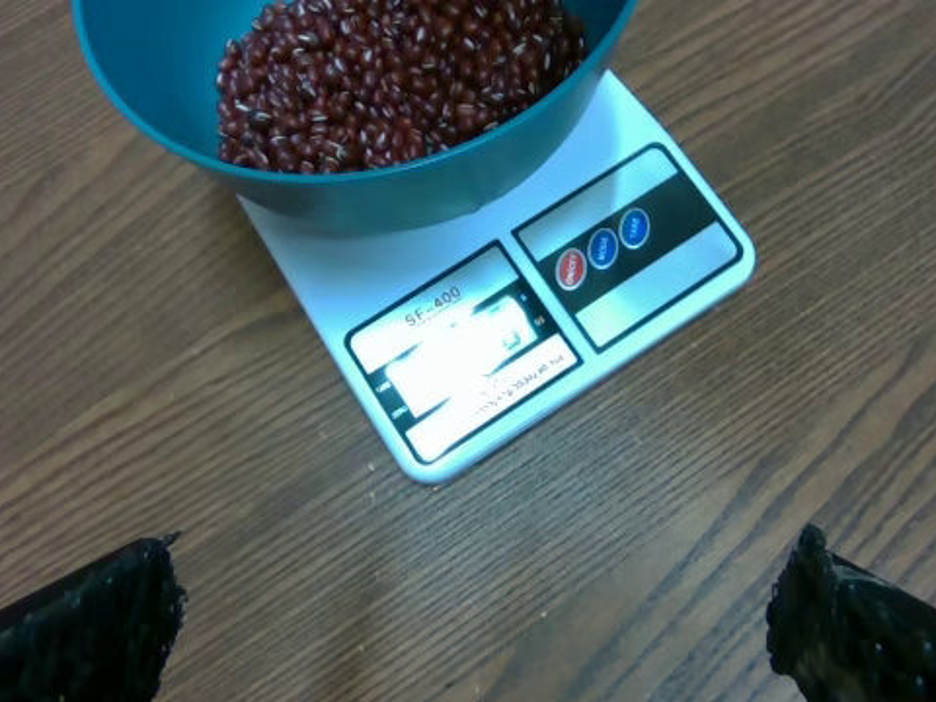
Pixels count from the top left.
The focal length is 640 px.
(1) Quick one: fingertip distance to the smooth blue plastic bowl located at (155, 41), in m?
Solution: 0.207
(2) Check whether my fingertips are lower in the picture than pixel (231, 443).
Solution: yes
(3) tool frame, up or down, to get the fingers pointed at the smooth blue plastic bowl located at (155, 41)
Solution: up
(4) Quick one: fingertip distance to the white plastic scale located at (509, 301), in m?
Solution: 0.146
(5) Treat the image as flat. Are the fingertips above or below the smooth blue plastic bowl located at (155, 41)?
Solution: below
